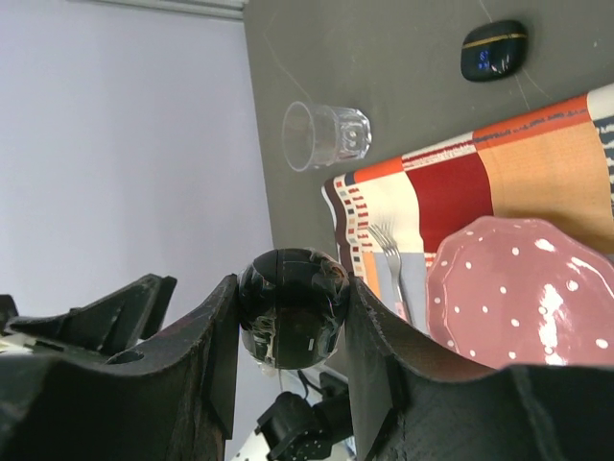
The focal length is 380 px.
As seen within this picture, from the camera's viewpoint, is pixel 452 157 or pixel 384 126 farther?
pixel 384 126

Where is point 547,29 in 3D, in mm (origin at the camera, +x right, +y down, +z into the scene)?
(183, -155, 282)

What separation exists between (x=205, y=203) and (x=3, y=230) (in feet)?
1.13

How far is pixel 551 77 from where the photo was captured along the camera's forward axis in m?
0.28

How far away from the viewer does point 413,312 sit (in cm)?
45.1

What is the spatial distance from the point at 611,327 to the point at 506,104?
19.0cm

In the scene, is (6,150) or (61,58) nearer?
(6,150)

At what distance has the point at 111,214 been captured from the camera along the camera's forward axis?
704 mm

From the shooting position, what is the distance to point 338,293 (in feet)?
0.41

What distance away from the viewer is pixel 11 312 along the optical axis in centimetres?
36.7

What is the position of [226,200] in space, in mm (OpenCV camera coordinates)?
(-172, -72, 809)

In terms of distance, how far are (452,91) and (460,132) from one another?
0.131ft

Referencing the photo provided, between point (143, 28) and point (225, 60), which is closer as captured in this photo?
point (143, 28)

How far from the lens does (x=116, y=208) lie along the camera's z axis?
2.323 ft

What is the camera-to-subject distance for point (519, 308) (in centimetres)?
32.1

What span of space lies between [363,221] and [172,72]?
529mm

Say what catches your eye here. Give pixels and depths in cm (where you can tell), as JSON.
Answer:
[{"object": "pink dotted plate", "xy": [528, 289], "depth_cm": 31.1}, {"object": "clear glass", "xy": [326, 134]}, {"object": "charging case", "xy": [494, 50], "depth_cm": 29.8}]

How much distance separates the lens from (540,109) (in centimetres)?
28.1
